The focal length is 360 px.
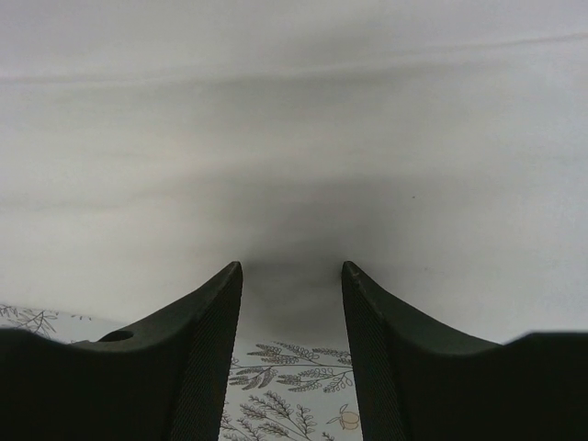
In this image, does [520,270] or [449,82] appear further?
[520,270]

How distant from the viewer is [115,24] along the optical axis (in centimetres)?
12.6

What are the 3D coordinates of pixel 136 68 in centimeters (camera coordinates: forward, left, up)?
(13.1, 5.8, 5.7)

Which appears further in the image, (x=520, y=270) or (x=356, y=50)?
(x=520, y=270)

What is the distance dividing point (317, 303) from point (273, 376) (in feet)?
0.172

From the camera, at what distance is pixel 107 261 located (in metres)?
0.170

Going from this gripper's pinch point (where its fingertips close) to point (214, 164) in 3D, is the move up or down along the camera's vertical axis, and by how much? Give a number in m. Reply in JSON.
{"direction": "up", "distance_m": 0.043}

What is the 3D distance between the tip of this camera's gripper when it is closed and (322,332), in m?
0.039

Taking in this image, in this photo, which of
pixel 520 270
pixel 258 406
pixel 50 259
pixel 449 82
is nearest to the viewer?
pixel 449 82

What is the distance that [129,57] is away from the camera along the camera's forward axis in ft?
0.427

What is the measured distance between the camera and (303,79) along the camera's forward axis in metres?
0.125

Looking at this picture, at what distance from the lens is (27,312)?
19.3 centimetres

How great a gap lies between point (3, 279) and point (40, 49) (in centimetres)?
12.1

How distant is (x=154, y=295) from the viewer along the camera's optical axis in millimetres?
174

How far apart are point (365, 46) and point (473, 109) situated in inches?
1.66

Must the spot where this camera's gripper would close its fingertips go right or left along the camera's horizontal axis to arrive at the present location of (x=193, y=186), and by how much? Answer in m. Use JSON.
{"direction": "left", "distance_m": 0.040}

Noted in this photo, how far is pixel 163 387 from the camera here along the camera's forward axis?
0.063 meters

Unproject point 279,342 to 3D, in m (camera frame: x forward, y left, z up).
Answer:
(0.174, 0.007, -0.057)

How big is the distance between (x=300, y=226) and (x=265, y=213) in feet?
0.051

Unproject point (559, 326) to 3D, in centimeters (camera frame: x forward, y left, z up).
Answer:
(14.8, -11.0, -4.2)

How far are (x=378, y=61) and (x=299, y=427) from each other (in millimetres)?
186

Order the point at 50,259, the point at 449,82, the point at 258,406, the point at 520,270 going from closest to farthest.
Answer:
1. the point at 449,82
2. the point at 520,270
3. the point at 50,259
4. the point at 258,406

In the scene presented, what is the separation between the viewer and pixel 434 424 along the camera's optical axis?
5.9 centimetres

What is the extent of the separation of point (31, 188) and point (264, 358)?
134mm

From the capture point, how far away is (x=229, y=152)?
0.139 m

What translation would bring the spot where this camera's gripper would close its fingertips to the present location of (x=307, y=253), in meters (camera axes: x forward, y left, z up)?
(0.003, -0.007, 0.007)

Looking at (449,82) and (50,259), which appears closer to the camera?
(449,82)
